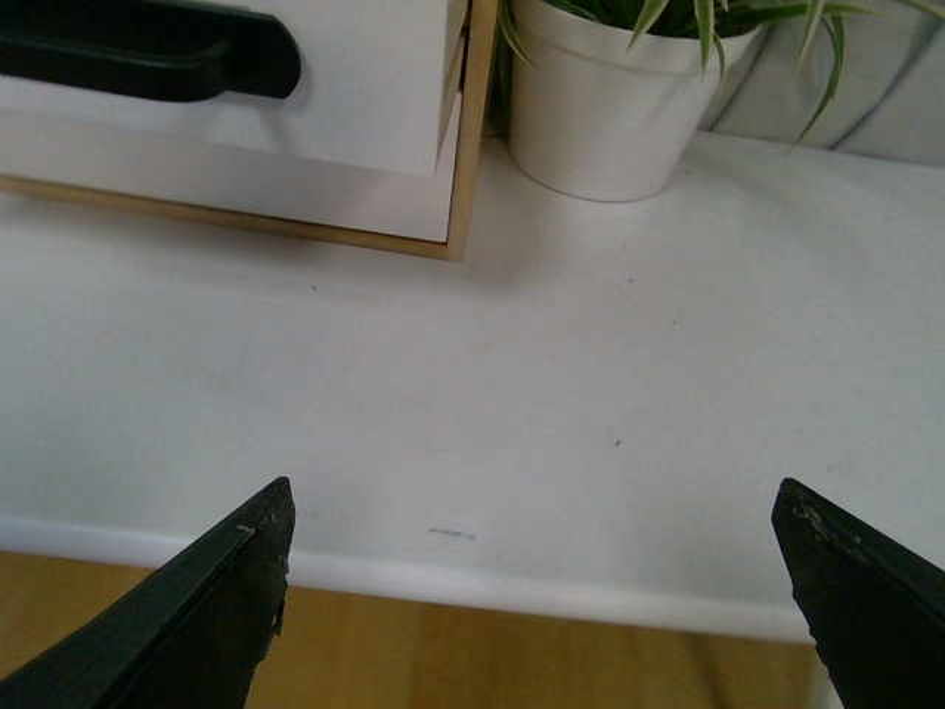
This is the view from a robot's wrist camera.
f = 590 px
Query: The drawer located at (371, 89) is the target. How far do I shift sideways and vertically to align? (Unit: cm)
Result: 4.6 centimeters to the left; 4.9 centimeters up.
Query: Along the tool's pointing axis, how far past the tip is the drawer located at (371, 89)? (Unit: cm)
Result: 16.1 centimeters.
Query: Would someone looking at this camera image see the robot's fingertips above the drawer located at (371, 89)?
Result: No.
